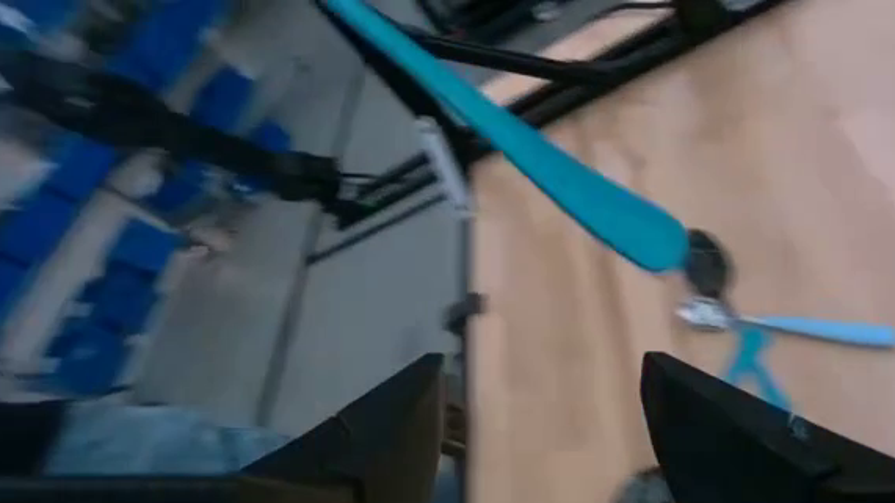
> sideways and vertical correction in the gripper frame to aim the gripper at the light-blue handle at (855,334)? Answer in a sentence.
Move the gripper 0.259 m to the right and 0.111 m down.
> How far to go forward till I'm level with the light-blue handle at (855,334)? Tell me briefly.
0.244 m from the fingertips.
